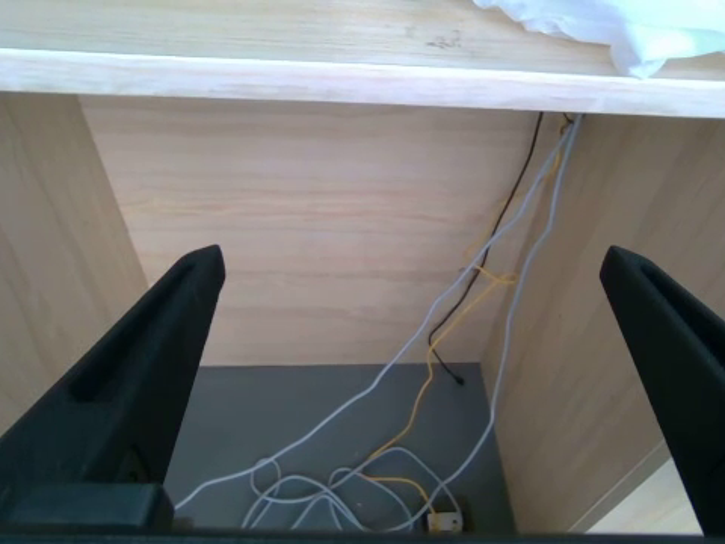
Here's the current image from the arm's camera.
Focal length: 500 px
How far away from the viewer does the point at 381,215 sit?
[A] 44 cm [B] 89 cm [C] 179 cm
B
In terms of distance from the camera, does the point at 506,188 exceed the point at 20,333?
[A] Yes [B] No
A
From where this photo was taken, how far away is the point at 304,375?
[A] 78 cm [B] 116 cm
B
